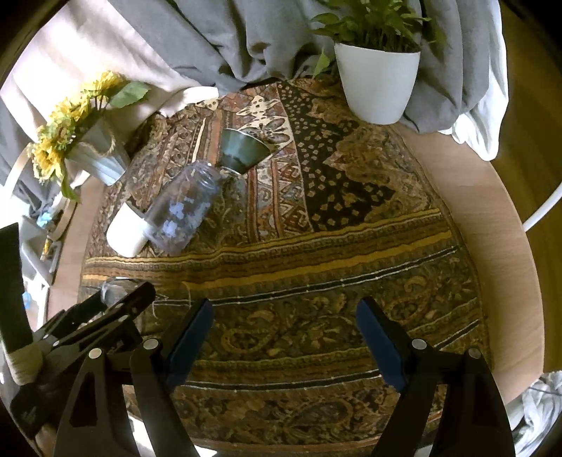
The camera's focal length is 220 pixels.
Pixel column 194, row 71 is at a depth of 0.374 meters.
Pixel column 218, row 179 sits 0.270 meters from the camera.
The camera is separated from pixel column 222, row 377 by 0.194 meters.
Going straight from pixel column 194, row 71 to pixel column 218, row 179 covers 0.374 meters.
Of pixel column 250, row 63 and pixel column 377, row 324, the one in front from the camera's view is pixel column 377, row 324.
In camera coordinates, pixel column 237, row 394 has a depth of 0.183 meters.
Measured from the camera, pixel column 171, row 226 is 0.234 meters away.
